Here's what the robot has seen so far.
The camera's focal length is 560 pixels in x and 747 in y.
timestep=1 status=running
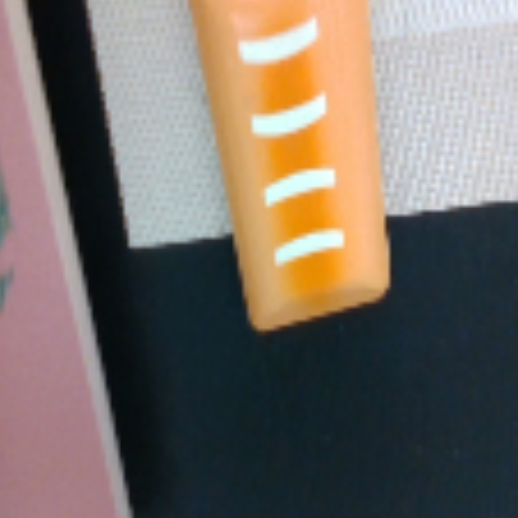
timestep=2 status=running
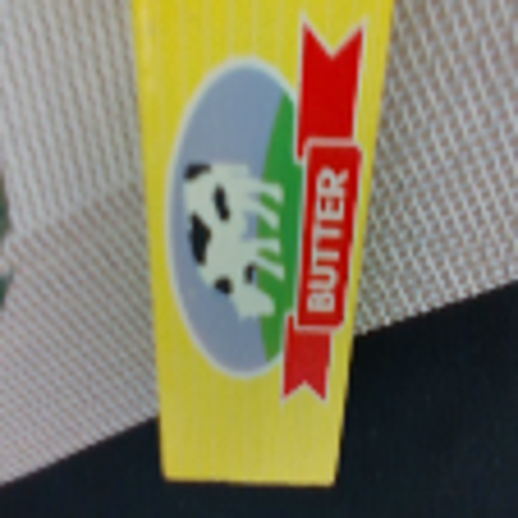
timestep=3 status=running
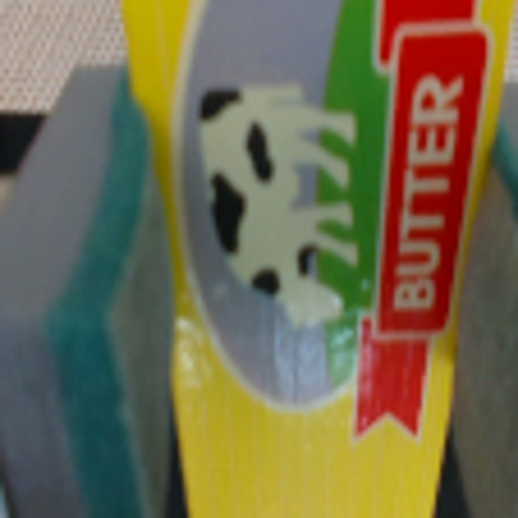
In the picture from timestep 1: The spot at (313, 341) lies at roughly 22.0 cm from the camera.
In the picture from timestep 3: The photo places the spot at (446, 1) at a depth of 6.1 cm.
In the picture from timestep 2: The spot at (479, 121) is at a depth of 11.8 cm.
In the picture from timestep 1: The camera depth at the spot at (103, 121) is 19.6 cm.
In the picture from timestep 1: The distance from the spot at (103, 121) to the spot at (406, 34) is 10.5 cm.
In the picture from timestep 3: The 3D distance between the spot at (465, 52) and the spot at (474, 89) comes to 0.4 cm.
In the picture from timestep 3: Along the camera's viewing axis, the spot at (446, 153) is 6.8 cm out.
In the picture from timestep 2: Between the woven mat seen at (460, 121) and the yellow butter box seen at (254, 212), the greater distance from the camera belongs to the woven mat.
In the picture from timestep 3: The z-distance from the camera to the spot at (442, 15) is 6.2 cm.
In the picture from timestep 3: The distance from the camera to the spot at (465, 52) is 6.3 cm.
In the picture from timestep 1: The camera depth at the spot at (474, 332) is 22.1 cm.
